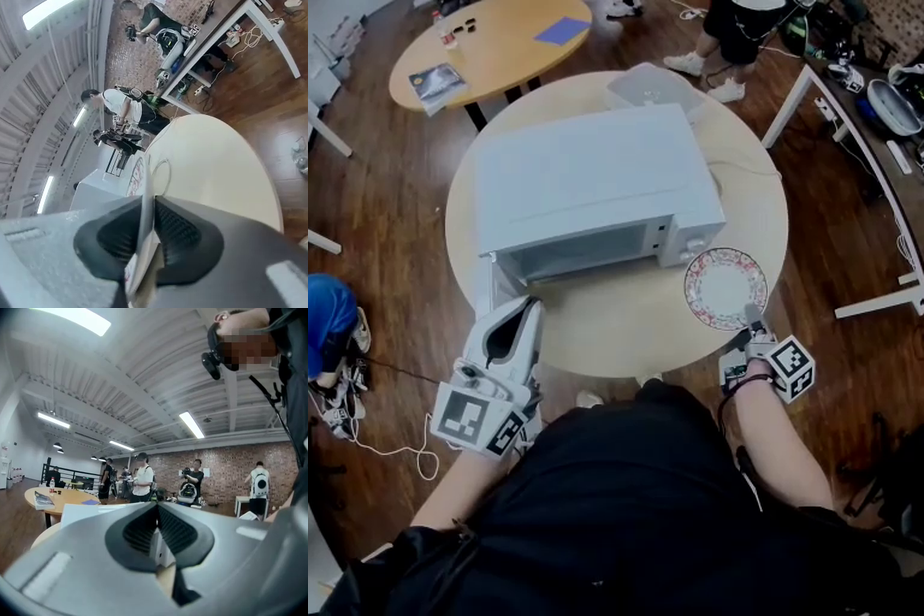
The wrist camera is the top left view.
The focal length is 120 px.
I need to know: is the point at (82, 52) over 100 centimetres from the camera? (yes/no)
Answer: Yes.
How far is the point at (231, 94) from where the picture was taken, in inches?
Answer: 44.2 inches.
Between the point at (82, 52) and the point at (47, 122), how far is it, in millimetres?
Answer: 2073 millimetres.
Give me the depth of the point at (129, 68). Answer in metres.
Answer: 2.844 metres.
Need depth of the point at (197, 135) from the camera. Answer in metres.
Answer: 0.358 metres.
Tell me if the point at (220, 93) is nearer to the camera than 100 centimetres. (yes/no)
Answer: No.
